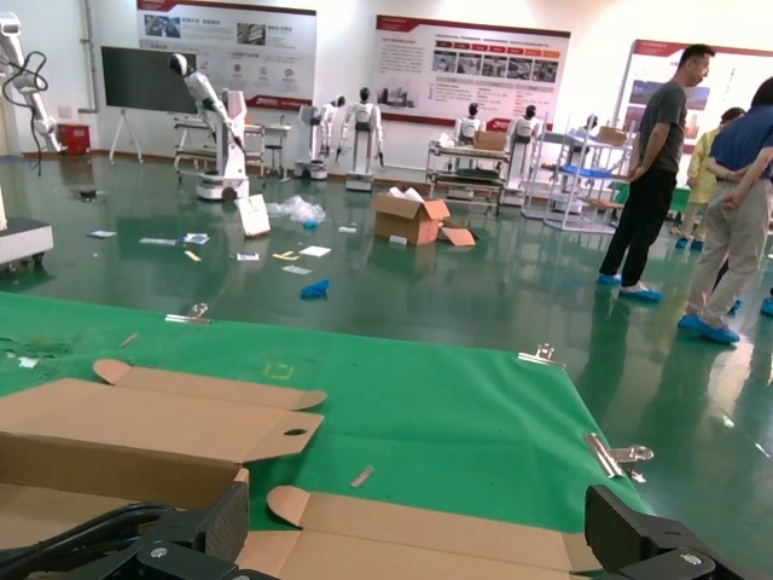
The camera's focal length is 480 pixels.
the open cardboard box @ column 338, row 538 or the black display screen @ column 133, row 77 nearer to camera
The open cardboard box
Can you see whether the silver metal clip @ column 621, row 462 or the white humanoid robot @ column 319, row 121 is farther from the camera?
The white humanoid robot
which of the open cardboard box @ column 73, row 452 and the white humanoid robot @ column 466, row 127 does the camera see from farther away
The white humanoid robot
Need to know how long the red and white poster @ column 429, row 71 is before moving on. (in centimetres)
219.5 cm
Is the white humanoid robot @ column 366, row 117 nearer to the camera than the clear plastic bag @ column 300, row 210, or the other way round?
The clear plastic bag
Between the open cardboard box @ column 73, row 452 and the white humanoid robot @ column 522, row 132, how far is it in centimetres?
596.6 cm
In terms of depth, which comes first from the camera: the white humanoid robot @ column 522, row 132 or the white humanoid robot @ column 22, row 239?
The white humanoid robot @ column 22, row 239
